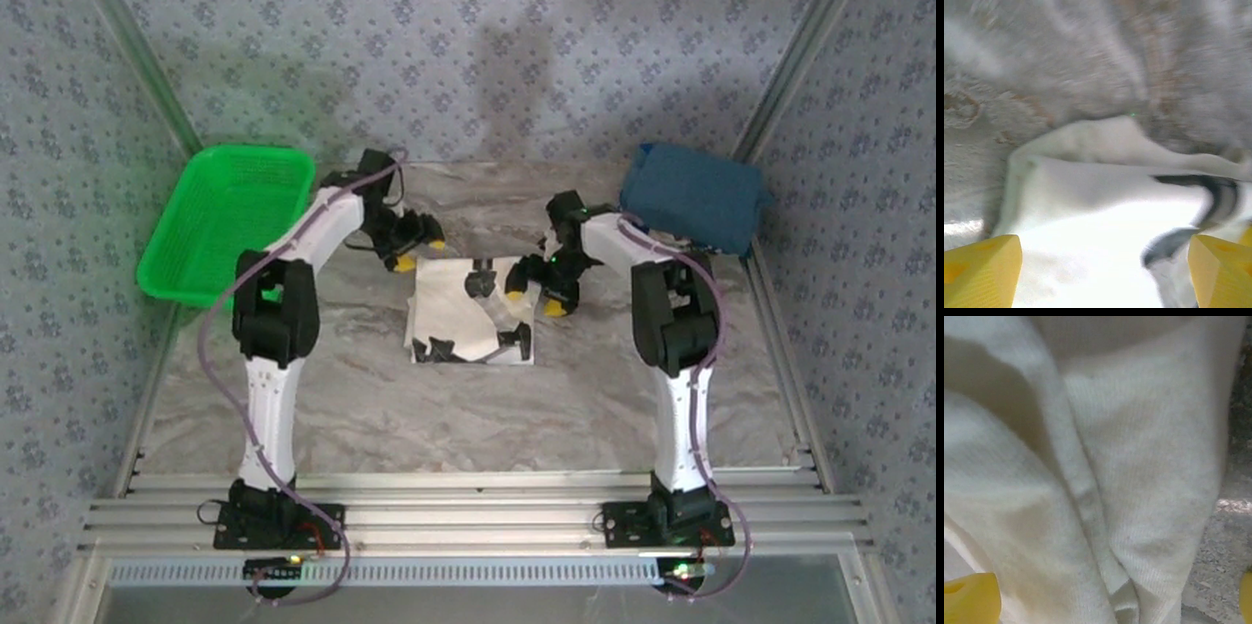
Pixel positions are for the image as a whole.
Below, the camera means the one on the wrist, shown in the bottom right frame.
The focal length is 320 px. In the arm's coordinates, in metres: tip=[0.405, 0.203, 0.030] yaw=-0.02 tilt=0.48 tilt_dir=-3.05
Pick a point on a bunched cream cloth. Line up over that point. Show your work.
Bunched cream cloth: pixel (1100, 482)
Spot straight below the gripper: (1120, 586)
Gap right in the picture ≈ -0.005 m
Gap up in the picture ≈ 0.035 m
Picture right, in the arm's axes = (cos(yaw), sin(yaw)) = (cos(-0.02), sin(-0.02)) = (1.000, -0.020)
Picture up, in the arm's axes = (-sin(yaw), cos(yaw)) = (0.020, 1.000)
Move = gap right * picture right + gap up * picture up = -0.005 * (1.000, -0.020) + 0.035 * (0.020, 1.000) = (-0.004, 0.035) m
New position = tip + move = (0.405, 0.203) + (-0.004, 0.035) = (0.401, 0.238) m
Distance to move = sqrt((-0.004)^2 + 0.035^2) = 0.035 m
Lined up to begin with (within 0.02 m)? 0.035 >= 0.02, so no
